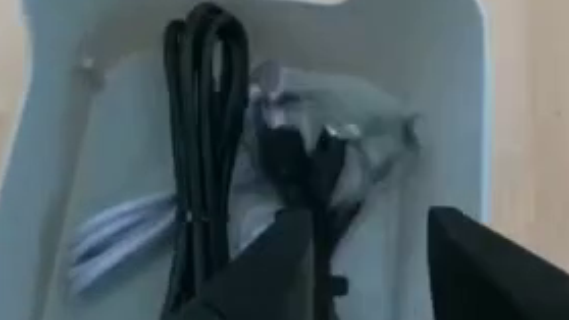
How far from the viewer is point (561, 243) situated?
0.259 meters

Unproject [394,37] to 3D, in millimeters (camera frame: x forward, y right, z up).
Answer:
(228, 39, 43)

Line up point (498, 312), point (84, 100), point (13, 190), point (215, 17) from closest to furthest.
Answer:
point (498, 312)
point (13, 190)
point (215, 17)
point (84, 100)

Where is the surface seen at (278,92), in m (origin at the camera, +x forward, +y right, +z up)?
(0.248, -0.002, 0.025)

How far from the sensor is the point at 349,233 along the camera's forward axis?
0.816ft

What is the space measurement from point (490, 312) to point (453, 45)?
14.2 cm

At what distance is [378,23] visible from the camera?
223 mm

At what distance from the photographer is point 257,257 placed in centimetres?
8.6

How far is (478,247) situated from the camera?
0.090 metres

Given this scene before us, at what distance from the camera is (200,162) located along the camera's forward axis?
0.745 feet

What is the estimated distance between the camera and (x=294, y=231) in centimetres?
9.6

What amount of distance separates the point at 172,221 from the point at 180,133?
3.1cm

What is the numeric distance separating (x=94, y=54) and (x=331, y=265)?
0.116m

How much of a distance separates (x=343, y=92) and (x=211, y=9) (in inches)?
2.44

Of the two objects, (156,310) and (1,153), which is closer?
(156,310)

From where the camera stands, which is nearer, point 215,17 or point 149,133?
point 215,17

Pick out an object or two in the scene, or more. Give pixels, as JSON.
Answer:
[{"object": "cables", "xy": [209, 174]}]

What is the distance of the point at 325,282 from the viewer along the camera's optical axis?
0.762 ft
